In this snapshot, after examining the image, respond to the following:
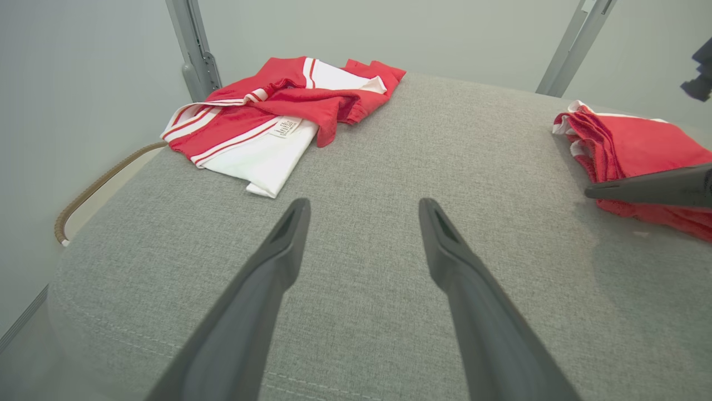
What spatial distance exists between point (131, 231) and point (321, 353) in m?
0.183

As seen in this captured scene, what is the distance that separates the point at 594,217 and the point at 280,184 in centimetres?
28.3

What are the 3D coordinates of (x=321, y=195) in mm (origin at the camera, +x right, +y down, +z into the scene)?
(-29, 3, 242)

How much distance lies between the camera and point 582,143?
0.943 feet

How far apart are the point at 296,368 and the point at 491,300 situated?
15.1 cm

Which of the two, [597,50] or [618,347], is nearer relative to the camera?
[618,347]

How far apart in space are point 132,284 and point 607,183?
0.382 meters

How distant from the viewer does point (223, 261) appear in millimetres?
201

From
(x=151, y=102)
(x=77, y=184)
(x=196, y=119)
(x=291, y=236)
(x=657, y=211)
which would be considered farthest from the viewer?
(x=151, y=102)

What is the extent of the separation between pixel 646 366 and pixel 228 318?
10.36 inches

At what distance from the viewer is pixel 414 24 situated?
2.237ft

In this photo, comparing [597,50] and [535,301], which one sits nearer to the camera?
[535,301]

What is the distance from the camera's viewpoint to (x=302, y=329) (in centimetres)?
17.9

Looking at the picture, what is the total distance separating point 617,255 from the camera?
213 mm

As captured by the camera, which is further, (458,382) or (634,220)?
(634,220)

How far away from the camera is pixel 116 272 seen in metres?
0.197

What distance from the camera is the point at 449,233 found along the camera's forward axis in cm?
8.8

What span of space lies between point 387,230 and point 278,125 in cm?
16.8

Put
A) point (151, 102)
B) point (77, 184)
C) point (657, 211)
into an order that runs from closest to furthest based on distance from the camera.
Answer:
1. point (657, 211)
2. point (77, 184)
3. point (151, 102)

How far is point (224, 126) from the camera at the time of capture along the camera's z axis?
314mm

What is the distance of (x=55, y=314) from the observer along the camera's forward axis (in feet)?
0.644

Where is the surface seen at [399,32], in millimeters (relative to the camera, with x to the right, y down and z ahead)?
(116, -412, 700)

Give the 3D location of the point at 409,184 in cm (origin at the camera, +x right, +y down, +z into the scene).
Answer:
(5.1, -0.6, 25.5)
